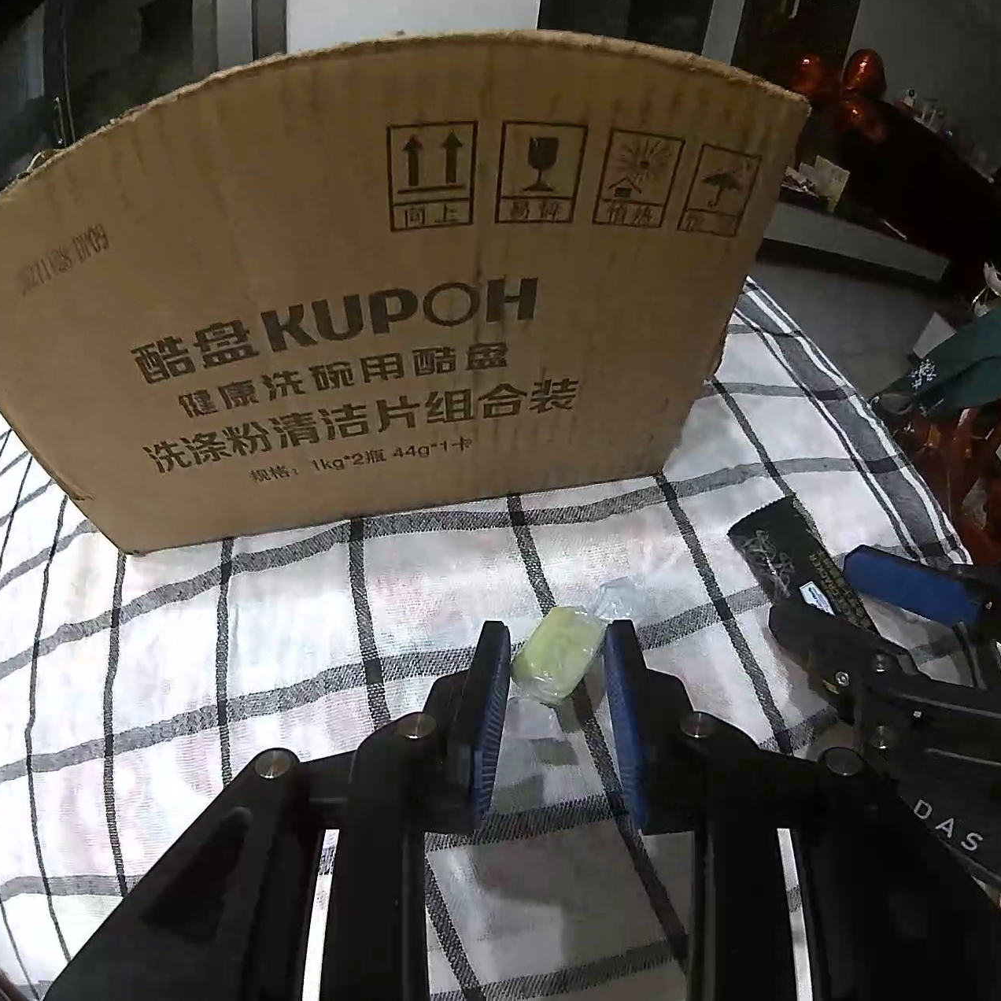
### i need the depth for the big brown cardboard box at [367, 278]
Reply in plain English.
Roughly 9 centimeters.

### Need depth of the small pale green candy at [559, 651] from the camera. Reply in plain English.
12 centimeters, roughly.

